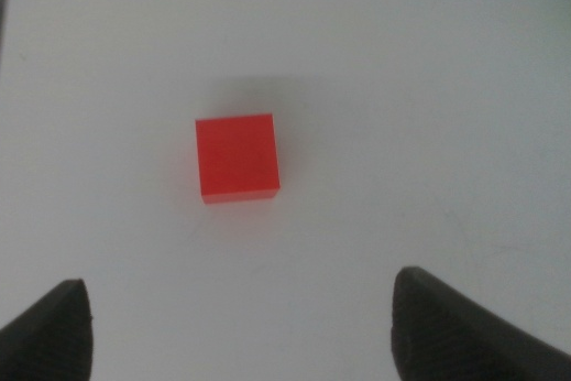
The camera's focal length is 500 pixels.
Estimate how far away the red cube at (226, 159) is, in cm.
30.9
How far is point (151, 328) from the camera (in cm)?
33.6
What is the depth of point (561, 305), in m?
0.332
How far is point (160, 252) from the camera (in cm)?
34.6
